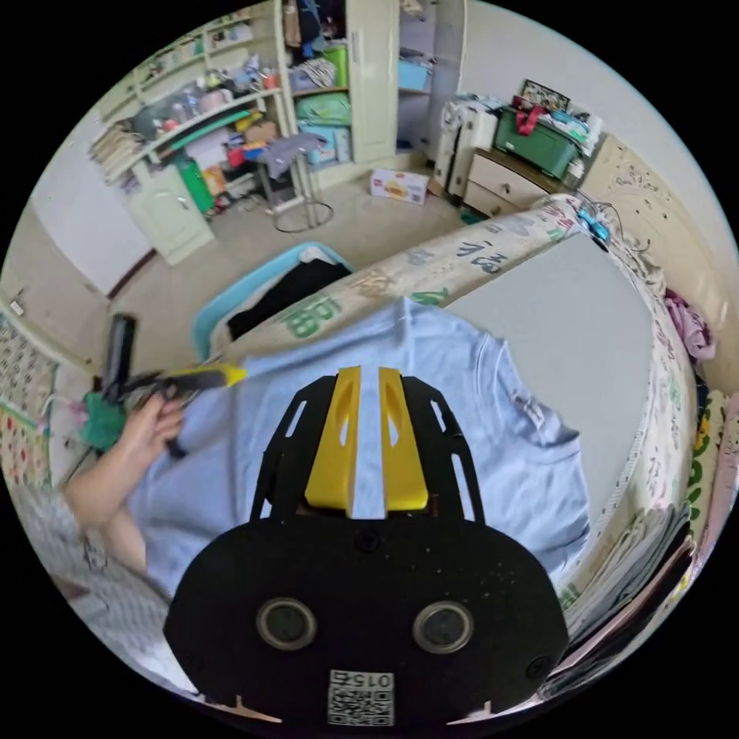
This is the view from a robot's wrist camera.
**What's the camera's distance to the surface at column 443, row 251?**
Measured from the camera, the surface at column 443, row 251 is 429 millimeters away.

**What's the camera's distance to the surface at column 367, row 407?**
Measured from the camera, the surface at column 367, row 407 is 262 millimeters away.

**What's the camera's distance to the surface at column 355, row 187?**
Measured from the camera, the surface at column 355, row 187 is 1458 millimeters away.

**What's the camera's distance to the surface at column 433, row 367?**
Measured from the camera, the surface at column 433, row 367 is 284 millimeters away.

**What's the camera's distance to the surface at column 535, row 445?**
Measured from the camera, the surface at column 535, row 445 is 237 millimeters away.

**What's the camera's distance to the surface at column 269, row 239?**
Measured from the camera, the surface at column 269, row 239 is 1246 millimeters away.

